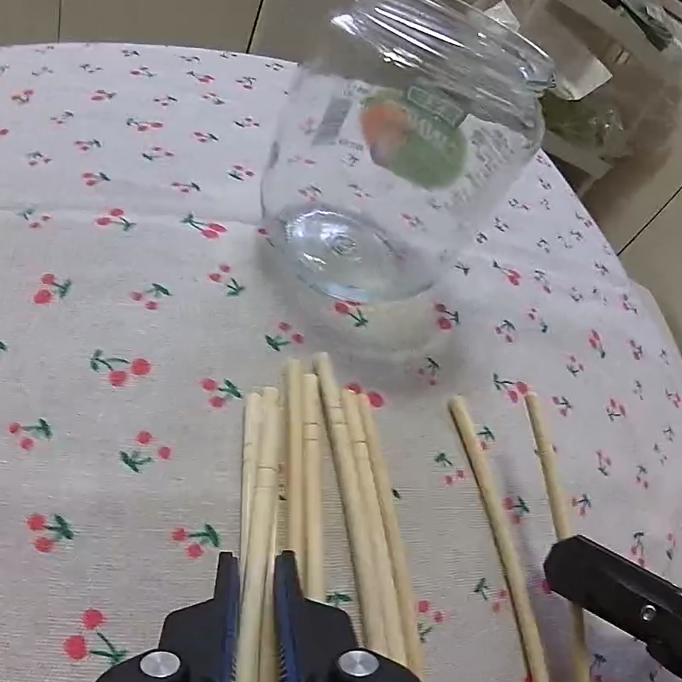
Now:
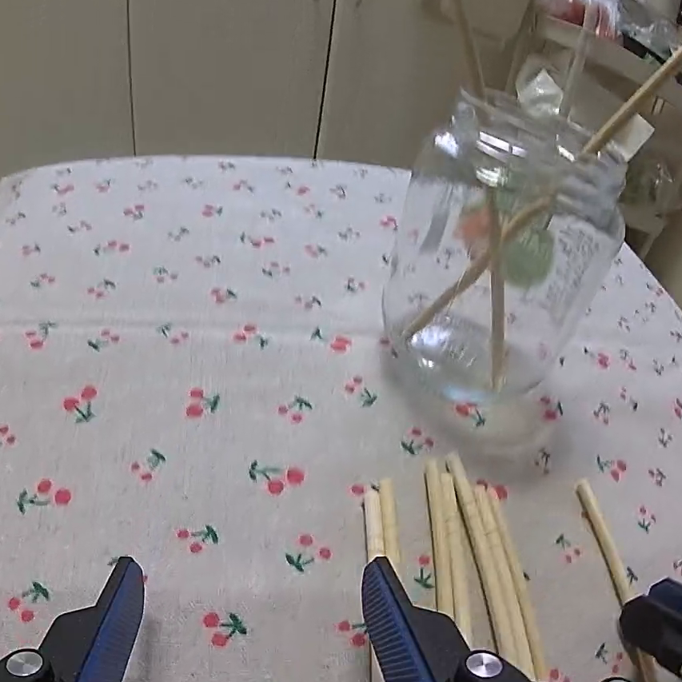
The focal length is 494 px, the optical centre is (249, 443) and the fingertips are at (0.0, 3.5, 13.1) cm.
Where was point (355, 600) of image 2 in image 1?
[195, 509]
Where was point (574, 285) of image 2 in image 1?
[483, 189]
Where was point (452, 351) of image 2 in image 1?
[338, 246]
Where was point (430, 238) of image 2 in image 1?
[326, 127]
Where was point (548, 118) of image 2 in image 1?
[475, 14]
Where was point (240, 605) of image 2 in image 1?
[67, 507]
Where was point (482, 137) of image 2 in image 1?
[387, 16]
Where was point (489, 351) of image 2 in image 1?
[382, 251]
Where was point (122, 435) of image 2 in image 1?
out of view
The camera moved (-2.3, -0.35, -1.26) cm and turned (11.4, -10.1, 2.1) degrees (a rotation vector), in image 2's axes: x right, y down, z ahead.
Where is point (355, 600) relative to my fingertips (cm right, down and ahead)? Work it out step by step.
Match in image 1: (195, 509)
Lens distortion: too large to triangulate
Depth ≈ 14.4 cm
Right of the camera ≈ 3.3 cm
Down from the camera ≈ 4.8 cm
Offset = (right, down, depth) - fingertips = (3.3, 4.8, 14.4) - (0.0, 3.5, 13.1) = (3.3, 1.3, 1.3) cm
Between the fingers? maybe
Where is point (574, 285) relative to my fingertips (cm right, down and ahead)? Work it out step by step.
Match in image 1: (483, 189)
Lens distortion: too large to triangulate
Depth ≈ 14.3 cm
Right of the camera ≈ 11.7 cm
Down from the camera ≈ -5.7 cm
Offset = (right, down, depth) - fingertips = (11.7, -5.7, 14.3) - (0.0, 3.5, 13.1) = (11.7, -9.2, 1.2) cm
Between the fingers? no
